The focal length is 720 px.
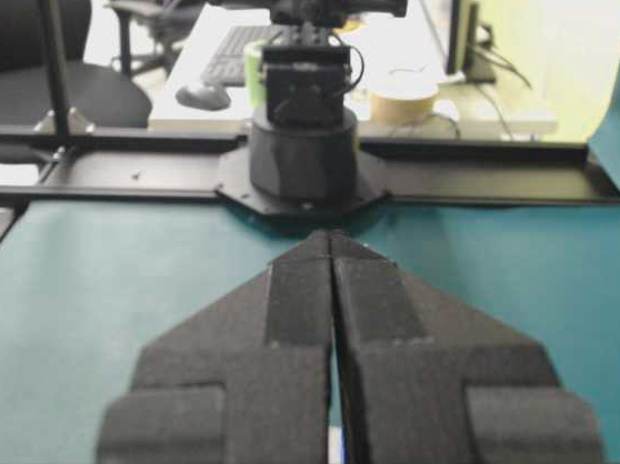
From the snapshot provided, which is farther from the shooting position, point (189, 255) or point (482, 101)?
point (482, 101)

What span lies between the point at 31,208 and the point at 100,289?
15.4 centimetres

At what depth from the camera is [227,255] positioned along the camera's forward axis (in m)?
0.59

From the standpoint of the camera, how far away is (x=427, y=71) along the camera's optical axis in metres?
1.11

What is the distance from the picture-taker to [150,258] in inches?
23.18

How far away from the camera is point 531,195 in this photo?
701 millimetres

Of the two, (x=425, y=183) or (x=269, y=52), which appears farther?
(x=425, y=183)

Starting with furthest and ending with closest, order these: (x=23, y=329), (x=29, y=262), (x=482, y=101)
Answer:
(x=482, y=101) → (x=29, y=262) → (x=23, y=329)

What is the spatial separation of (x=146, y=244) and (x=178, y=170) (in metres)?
0.15

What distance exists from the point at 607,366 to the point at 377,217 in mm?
241

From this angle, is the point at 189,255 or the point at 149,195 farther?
the point at 149,195

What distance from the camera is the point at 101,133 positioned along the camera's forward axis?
78.9cm

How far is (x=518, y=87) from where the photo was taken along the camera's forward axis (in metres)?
1.06

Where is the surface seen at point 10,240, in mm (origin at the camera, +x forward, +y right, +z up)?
(608, -252, -7)

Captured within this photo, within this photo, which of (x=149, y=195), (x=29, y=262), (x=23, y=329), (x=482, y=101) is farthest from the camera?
(x=482, y=101)

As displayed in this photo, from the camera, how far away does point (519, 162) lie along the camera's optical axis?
77.1cm

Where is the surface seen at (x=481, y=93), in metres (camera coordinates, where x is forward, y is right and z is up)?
(1.024, 0.243, 0.196)

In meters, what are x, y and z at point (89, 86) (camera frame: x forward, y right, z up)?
(1.721, -0.525, 0.348)

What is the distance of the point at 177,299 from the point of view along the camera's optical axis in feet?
1.77

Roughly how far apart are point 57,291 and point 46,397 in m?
0.12

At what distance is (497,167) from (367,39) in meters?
0.59

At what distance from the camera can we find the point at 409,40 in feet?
4.16

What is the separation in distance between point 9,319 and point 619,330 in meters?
0.43
